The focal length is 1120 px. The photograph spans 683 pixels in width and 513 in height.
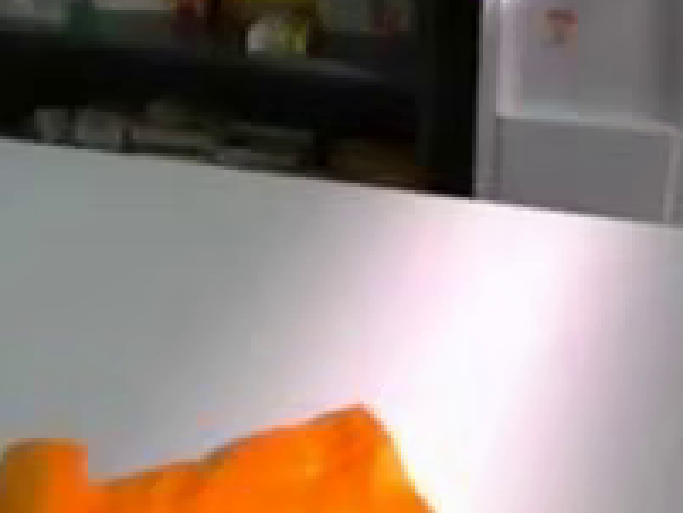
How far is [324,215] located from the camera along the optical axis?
1.624 feet

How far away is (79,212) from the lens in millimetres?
503

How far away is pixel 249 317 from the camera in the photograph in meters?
0.425

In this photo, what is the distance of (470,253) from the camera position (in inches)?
18.16

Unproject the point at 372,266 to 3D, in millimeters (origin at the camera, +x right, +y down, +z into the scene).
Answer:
(14, 4, 455)

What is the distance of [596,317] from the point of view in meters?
0.416

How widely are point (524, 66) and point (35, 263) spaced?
107.0 cm

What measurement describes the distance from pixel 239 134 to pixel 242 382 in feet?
4.654

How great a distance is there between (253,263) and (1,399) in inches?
4.59

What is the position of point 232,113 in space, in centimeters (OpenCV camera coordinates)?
(-16.2, -21.8, 176.8)

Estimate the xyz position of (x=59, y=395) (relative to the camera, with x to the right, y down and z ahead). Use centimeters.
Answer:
(-9.3, 4.7, 38.6)

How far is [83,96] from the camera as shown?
189.5cm

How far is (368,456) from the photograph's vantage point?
1.128ft

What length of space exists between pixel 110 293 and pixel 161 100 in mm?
1416

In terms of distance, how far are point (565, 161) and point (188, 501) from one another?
1.207 meters

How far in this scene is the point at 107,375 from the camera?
395mm

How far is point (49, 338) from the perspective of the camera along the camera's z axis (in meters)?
0.417
